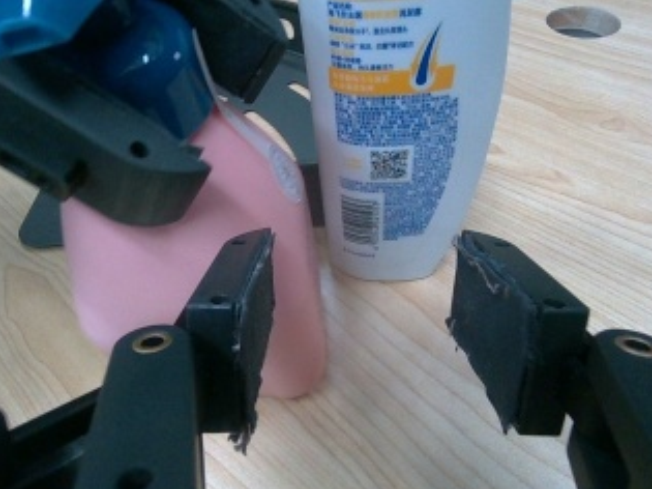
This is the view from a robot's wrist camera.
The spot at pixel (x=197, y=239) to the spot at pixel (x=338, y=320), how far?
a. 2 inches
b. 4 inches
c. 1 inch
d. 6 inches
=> b
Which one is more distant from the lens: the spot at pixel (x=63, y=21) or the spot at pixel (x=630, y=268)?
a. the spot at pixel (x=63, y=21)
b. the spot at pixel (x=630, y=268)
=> b
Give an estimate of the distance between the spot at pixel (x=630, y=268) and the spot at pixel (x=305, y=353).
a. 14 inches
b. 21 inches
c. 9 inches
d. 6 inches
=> d
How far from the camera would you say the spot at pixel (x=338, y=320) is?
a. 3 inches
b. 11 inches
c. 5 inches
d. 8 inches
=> d
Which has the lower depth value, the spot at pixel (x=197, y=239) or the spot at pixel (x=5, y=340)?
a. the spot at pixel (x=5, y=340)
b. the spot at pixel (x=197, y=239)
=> b
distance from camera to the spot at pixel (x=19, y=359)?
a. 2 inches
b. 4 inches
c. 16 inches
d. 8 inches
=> d
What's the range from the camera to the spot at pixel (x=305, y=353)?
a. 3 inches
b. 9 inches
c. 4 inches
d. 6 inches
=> d
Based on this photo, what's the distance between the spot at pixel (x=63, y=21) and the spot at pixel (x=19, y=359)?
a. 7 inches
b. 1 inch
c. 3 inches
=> a
